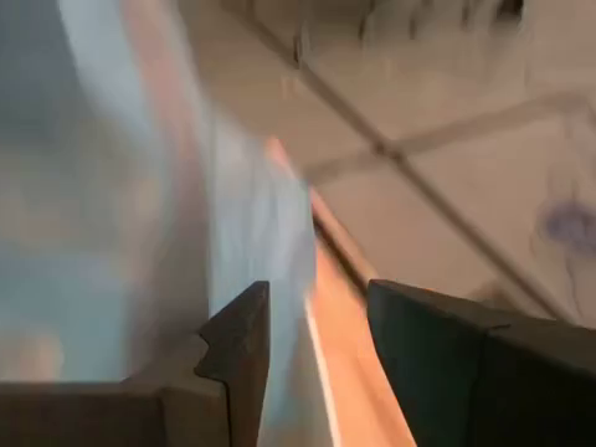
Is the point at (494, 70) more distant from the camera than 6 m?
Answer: No
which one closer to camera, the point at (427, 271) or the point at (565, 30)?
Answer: point at (427, 271)
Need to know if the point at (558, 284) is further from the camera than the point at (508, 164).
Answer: No
